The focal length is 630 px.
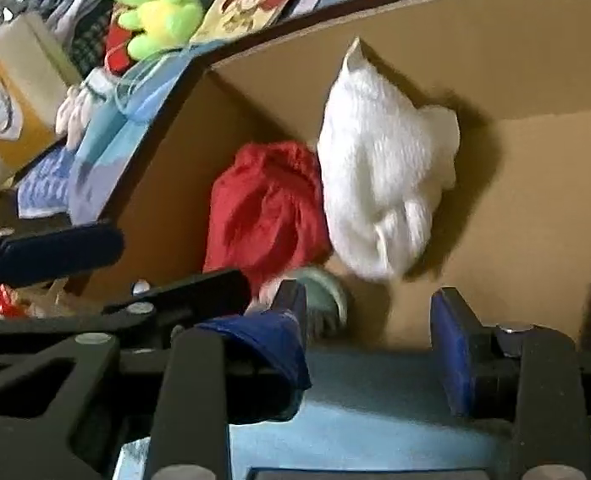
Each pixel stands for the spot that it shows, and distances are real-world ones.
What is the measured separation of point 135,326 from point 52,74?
0.787 m

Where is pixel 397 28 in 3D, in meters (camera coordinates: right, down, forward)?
(0.059, -0.124, 0.353)

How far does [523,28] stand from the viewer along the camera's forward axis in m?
0.309

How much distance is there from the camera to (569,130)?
33.4 cm

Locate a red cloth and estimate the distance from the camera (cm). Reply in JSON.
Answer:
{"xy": [263, 202], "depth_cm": 39.3}

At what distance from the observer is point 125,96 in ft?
2.528

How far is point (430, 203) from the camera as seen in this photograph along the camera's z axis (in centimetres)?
33.8

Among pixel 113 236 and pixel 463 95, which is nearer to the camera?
pixel 113 236

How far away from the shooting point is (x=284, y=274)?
1.186 feet

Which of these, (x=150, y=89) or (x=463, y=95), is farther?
(x=150, y=89)

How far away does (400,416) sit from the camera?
0.295m

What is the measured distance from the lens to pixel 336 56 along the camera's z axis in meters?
0.393

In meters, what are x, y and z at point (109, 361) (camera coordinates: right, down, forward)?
(-0.029, 0.019, 0.094)

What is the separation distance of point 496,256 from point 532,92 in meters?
0.101

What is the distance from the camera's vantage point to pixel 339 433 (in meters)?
0.326

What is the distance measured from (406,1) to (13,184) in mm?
808

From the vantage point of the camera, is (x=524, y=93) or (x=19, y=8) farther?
(x=19, y=8)

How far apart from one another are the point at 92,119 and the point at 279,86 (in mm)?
415

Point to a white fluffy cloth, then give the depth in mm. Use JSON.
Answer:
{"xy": [383, 160], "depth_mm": 326}
